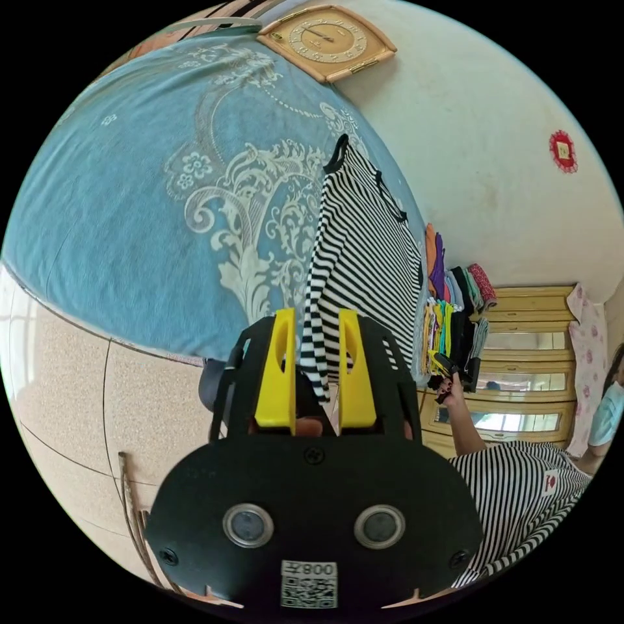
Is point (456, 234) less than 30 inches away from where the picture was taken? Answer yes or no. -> no
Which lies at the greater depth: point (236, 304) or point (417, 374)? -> point (417, 374)
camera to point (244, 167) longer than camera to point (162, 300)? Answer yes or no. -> yes
